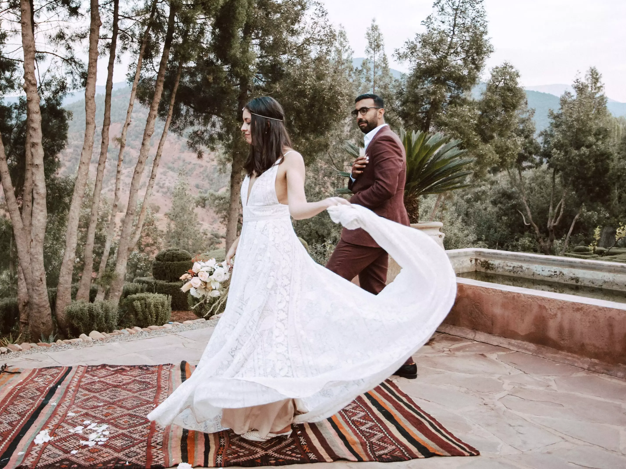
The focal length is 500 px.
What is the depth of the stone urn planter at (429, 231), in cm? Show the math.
Opposite edges: (410, 224), (443, 247)
Actual size ≈ 37.7 cm
Apparent size = √((443 − 410)² + (247 − 224)²) = 40 px
Depth = focal length × actual size / apparent size = 500 × 37.7 / 40 = 471.2 cm
